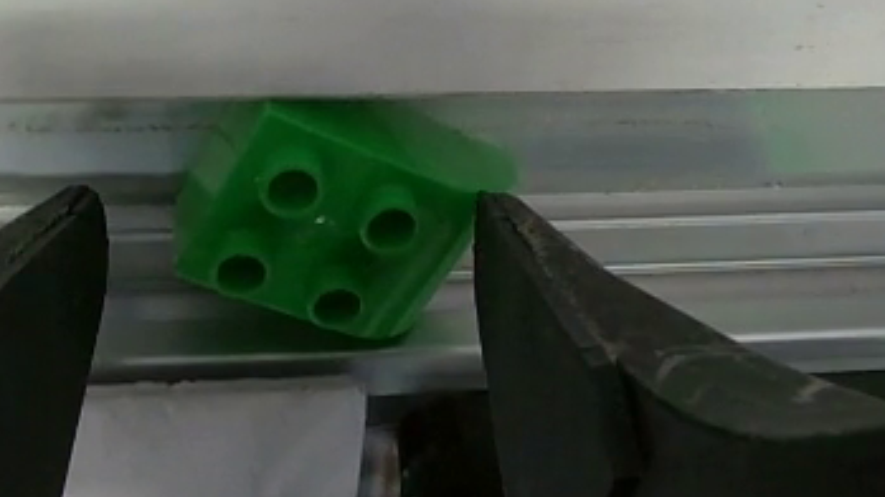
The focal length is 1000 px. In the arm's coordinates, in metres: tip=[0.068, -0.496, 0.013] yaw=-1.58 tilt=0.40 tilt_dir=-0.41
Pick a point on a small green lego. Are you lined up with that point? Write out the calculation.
Small green lego: pixel (325, 211)
Going straight down, the gripper lands at: (285, 212)
Gap right in the picture ≈ 0.006 m
Gap up in the picture ≈ 0.004 m
Picture right, in the arm's axes = (cos(yaw), sin(yaw)) = (cos(-1.58), sin(-1.58)) = (-0.009, -1.000)
Picture up, in the arm's axes = (-sin(yaw), cos(yaw)) = (1.000, -0.009)
Move = gap right × picture right + gap up × picture up = 0.006 × (-0.009, -1.000) + 0.004 × (1.000, -0.009) = (0.004, -0.006) m
Goal = tip + move = (0.068, -0.496) + (0.004, -0.006) = (0.072, -0.502) m
Distance to move = √(0.004² + (-0.006)²) = 0.007 m
Lined up (within 0.02 m)? 0.007 < 0.02, so yes
